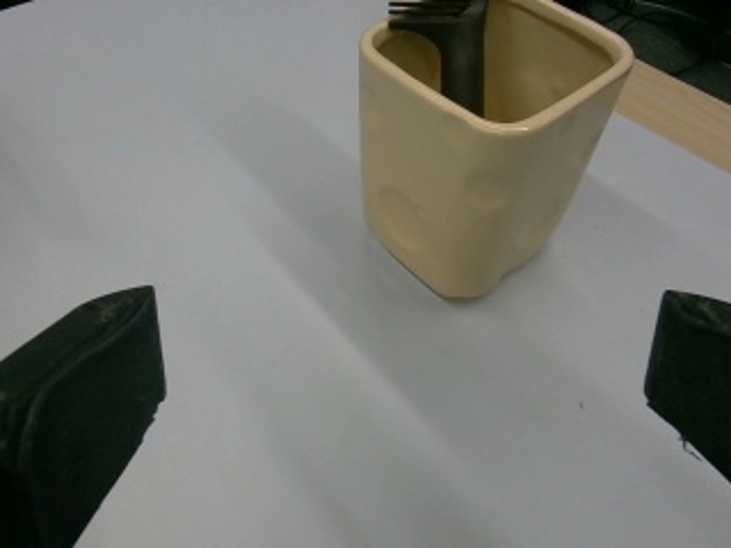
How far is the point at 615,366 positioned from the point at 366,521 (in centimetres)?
13.1

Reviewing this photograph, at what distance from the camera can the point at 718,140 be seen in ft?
1.126

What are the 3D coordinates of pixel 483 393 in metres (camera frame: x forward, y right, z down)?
(0.222, 0.052, 0.054)

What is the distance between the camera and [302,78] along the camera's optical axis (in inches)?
13.98

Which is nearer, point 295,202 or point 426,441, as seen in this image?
point 426,441

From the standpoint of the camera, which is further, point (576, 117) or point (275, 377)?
point (275, 377)

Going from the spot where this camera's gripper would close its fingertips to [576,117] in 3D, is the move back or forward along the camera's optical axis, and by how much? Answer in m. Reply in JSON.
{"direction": "forward", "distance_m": 0.057}

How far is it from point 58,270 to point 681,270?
329 mm

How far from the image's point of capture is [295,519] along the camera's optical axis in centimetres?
19.4

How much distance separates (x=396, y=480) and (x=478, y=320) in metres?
0.085

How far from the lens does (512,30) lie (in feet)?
0.707

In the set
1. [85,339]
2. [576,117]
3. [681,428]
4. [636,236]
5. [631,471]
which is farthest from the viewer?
[636,236]

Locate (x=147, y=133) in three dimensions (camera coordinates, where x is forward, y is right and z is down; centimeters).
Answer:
(32.3, -14.4, -9.3)

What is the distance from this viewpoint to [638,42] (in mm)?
1515

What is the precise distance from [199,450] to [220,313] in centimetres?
6.7

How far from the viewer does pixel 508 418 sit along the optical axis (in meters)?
0.215

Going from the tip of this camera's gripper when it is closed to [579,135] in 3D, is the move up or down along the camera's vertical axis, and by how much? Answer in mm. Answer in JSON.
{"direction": "up", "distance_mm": 59}

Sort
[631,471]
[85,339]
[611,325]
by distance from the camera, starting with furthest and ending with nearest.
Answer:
[611,325] → [631,471] → [85,339]

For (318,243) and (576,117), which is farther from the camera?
(318,243)

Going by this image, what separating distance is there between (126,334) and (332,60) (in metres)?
0.345

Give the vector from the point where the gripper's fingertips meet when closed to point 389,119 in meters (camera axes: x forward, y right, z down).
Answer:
(0.077, 0.002, -0.067)

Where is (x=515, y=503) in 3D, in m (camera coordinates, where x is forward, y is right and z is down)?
(0.196, 0.059, 0.091)

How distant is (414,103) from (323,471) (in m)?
0.148

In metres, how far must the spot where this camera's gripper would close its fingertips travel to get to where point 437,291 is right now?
0.131

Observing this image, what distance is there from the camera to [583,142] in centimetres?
19.0

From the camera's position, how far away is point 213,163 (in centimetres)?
30.7

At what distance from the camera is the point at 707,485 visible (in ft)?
0.653
